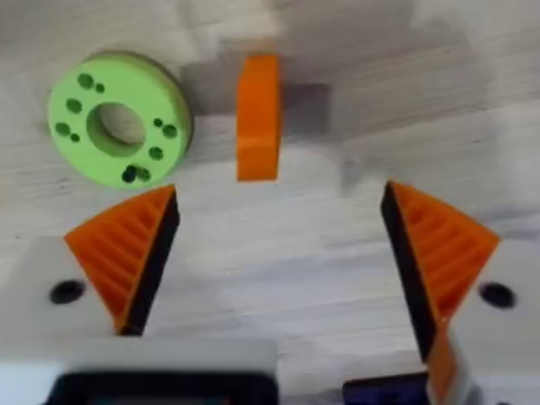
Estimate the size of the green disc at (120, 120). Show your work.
Real size ≈ 8.5 cm
Edge pixels: (71, 71), (170, 169)
Size in the image = √((170 - 71)² + (169 - 71)²) = 139 px
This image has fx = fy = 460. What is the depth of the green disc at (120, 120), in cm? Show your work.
Distance = focal length × real size / size in the image = 460 × 8.5 / 139 = 28.1 cm
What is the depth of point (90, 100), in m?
0.283
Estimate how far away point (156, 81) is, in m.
0.277
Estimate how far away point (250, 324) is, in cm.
39.4
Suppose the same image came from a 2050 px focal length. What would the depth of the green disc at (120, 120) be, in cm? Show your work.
Distance = focal length × real size / size in the image = 2050 × 8.5 / 139 = 125.4 cm
